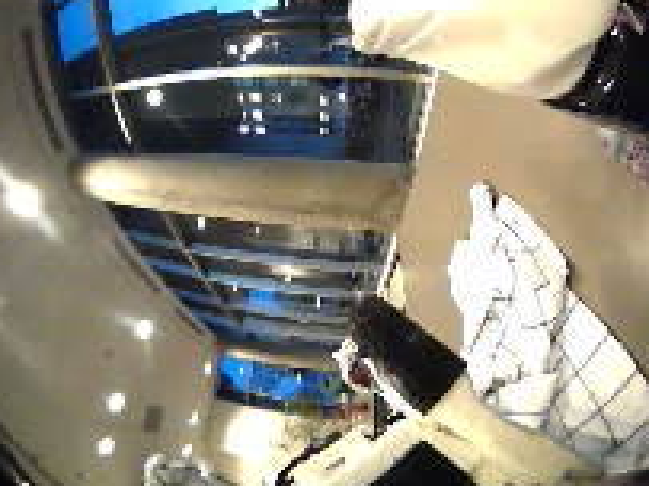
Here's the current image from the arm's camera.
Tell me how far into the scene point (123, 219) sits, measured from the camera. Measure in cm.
360.0 cm

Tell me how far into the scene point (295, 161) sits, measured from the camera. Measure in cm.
193.1 cm

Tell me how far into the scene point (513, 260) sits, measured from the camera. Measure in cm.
27.5 cm

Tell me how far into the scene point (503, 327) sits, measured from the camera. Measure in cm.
28.3 cm

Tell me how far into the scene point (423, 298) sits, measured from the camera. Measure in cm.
72.6 cm

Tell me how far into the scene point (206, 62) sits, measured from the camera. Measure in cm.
180.2 cm

